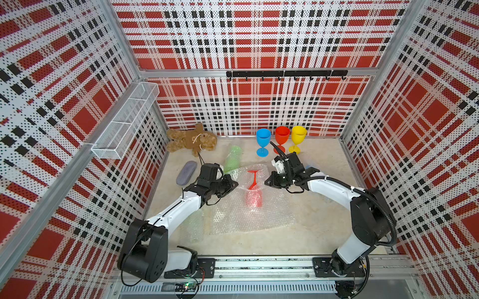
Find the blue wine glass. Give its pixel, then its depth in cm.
(262, 152), 114.6 cm
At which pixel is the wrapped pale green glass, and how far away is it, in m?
(194, 224), 0.787 m
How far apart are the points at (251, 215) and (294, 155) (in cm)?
37.3
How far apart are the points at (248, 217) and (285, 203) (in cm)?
19.4
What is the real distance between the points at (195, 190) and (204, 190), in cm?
3.0
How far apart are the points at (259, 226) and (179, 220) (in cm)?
43.7
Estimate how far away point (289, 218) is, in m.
0.843
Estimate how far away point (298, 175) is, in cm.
67.1
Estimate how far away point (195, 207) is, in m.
0.594
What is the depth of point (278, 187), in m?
0.808
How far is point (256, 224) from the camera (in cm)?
84.9
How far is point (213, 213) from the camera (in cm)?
85.3
